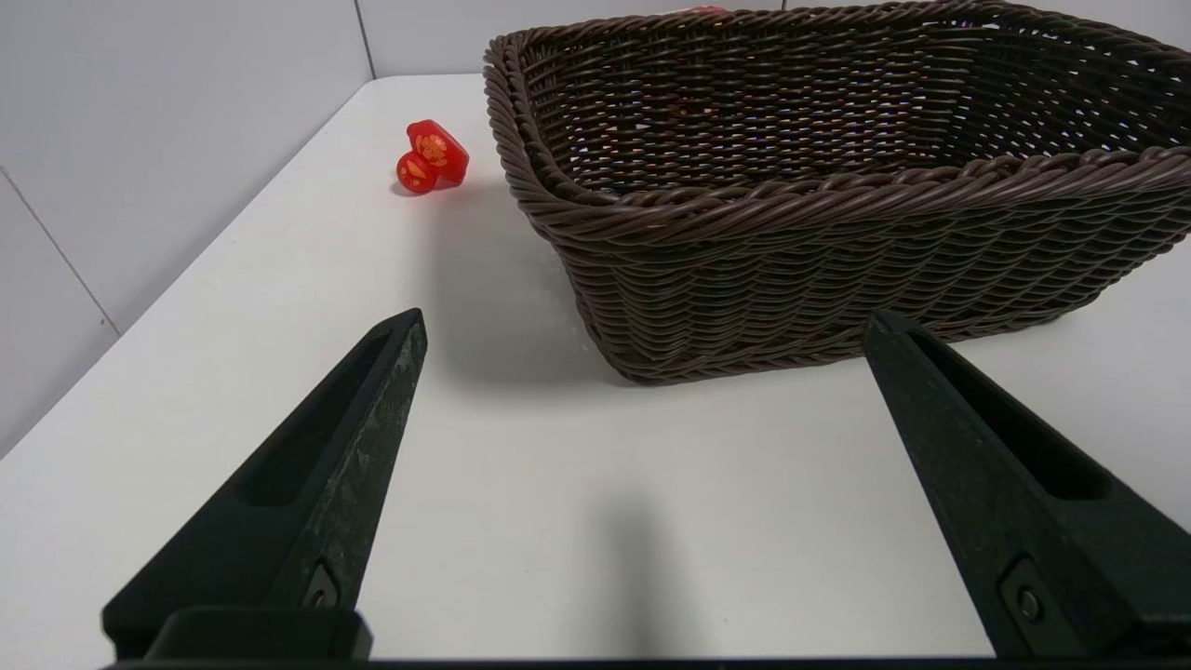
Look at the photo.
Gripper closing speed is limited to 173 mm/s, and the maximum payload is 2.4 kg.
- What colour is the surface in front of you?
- White
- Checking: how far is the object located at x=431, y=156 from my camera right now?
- 0.460 m
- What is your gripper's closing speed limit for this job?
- 173 mm/s
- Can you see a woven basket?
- Yes
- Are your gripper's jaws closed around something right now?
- No
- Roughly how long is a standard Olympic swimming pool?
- 50 metres
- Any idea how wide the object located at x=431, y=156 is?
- 0.047 m
